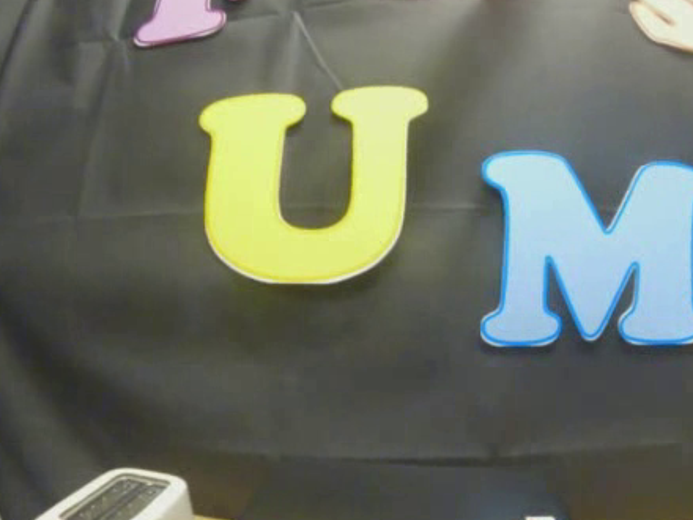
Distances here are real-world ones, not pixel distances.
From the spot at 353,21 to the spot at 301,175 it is 32.7 centimetres.
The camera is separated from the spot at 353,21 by 77.3 centimetres.
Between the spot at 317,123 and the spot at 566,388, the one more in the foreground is the spot at 566,388.
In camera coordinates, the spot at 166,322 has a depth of 75.2 centimetres.
